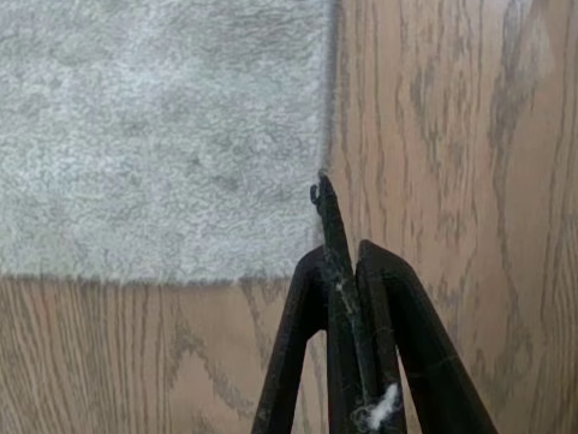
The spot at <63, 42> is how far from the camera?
44.5 cm
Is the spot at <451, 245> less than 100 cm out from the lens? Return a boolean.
True
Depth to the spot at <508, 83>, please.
46.2 cm
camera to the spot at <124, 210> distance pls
46.5 cm
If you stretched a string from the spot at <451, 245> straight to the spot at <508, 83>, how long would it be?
10.3 cm
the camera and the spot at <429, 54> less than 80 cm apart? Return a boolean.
True
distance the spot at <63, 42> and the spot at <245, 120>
11.0 cm
